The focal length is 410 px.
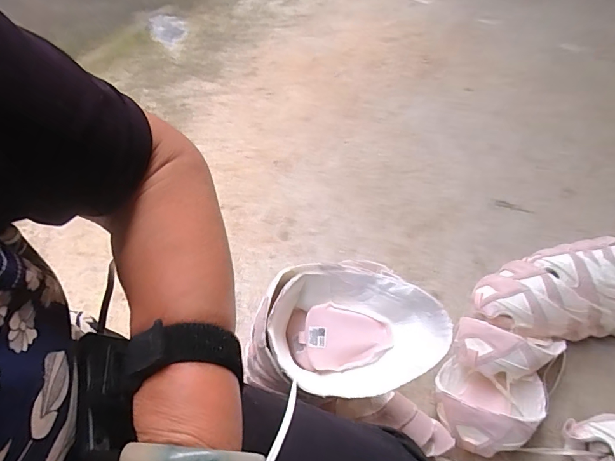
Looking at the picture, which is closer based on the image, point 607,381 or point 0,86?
point 0,86

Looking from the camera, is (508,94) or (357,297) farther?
(508,94)

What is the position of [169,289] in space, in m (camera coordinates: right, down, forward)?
(-0.072, 0.031, 0.212)

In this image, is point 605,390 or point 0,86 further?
point 605,390

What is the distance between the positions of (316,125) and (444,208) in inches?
18.55

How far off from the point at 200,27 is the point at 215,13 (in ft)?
0.356

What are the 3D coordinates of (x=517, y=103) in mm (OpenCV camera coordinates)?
(626, -380, 1298)

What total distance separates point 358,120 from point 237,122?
1.277 feet

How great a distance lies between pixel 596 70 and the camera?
1.447 m

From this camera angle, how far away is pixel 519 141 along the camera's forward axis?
1215mm

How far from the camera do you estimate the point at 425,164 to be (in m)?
1.136

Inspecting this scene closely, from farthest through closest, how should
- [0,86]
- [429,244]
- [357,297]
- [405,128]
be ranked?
1. [405,128]
2. [429,244]
3. [357,297]
4. [0,86]

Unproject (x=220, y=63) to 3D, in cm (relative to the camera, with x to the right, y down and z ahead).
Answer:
(-34.1, -65.0, 158.9)

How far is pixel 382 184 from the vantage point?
1091 millimetres

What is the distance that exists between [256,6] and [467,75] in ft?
3.243

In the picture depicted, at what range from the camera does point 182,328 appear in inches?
7.96

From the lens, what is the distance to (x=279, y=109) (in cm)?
134.4

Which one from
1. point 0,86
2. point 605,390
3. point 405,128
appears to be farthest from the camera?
point 405,128

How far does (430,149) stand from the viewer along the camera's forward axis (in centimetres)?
118.2

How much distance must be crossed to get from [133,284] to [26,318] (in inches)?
2.10

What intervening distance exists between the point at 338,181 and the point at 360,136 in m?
0.207

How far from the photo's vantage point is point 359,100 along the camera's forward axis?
135.5 centimetres

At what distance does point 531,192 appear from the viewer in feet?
3.527
